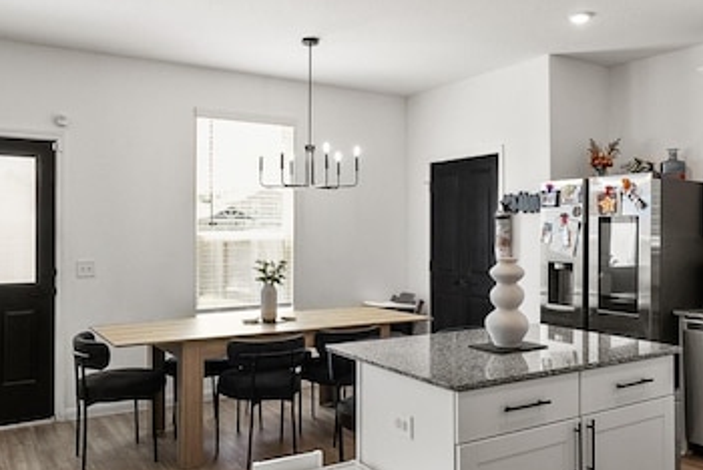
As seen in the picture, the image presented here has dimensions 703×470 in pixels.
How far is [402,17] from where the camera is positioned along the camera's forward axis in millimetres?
4478

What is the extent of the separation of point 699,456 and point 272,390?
107 inches

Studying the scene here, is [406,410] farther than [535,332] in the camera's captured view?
No

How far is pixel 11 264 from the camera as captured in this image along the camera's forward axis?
5.20m

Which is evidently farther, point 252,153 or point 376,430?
point 252,153

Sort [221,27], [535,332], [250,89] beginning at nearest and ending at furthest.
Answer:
[535,332]
[221,27]
[250,89]

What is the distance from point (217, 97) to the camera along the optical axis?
239 inches

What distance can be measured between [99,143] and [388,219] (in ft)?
9.56

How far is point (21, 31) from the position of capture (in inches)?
192

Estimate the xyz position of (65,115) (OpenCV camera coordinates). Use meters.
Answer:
(-2.19, -0.92, 5.36)

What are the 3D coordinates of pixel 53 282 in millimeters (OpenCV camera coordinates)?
(-2229, 343, 5338)

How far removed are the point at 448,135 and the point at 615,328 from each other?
2.59m

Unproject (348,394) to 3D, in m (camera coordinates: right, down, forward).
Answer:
(-0.02, 1.27, 5.75)

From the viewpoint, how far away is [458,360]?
2836 mm

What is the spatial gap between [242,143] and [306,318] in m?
1.90

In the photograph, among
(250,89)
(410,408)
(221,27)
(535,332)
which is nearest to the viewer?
(410,408)

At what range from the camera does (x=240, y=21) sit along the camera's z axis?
458cm

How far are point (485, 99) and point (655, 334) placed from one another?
2602mm

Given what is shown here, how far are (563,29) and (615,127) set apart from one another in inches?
55.2

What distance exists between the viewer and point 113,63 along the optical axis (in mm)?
5565

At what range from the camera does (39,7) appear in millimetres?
4321

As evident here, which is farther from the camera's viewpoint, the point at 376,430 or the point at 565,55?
the point at 565,55

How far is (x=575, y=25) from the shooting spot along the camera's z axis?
4.60 metres
